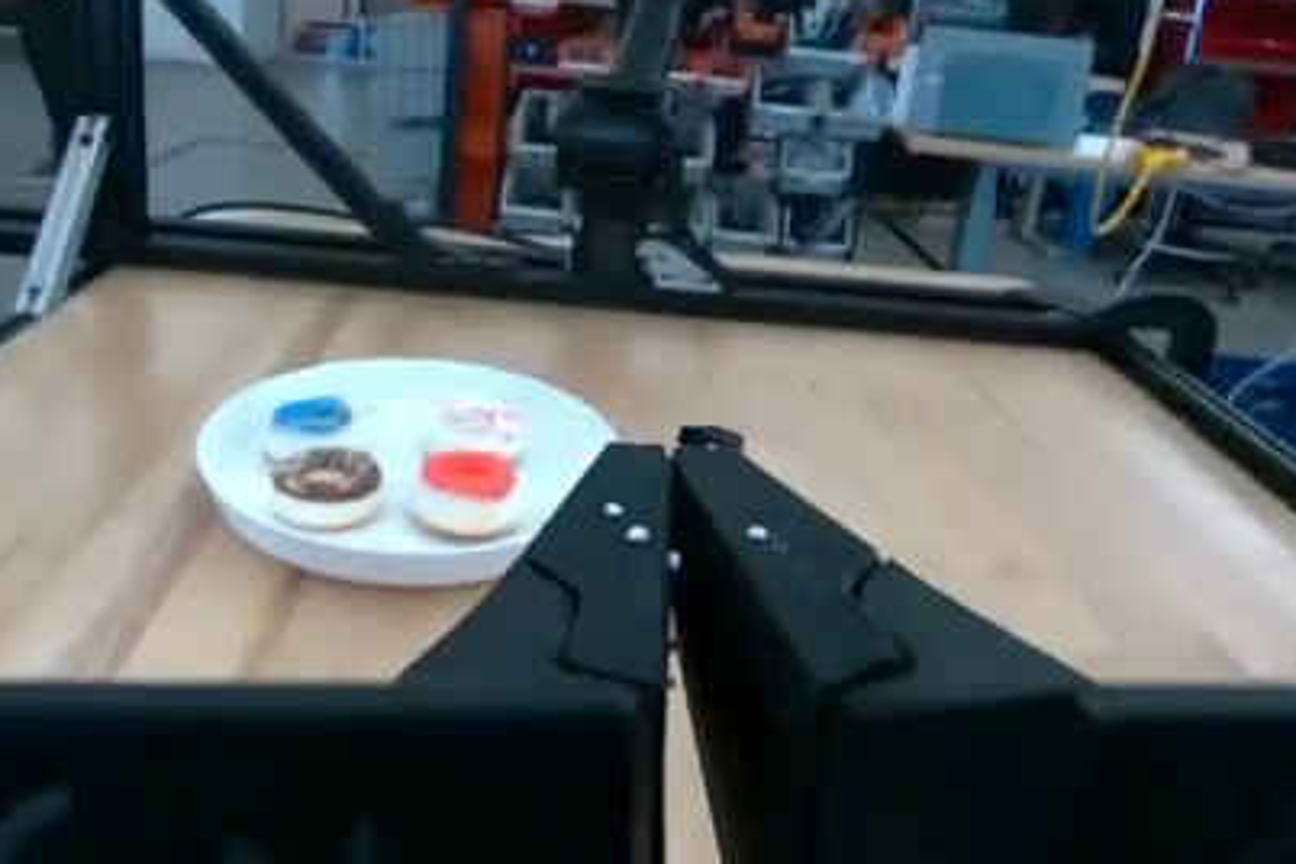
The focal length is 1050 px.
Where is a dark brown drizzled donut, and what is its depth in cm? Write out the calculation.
Location: (333, 475)
Edges: (272, 475), (382, 475)
Span in pixels = 382 - 272 = 110 px
Actual span ≈ 4.7 cm
Distance from the camera = focal length × actual span / span in pixels = 1050 × 4.7 / 110 = 44.9 cm
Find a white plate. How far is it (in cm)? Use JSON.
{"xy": [388, 552], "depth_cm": 39.8}
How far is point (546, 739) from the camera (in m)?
0.035
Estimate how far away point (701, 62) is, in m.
2.376
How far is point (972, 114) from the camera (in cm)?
232.0
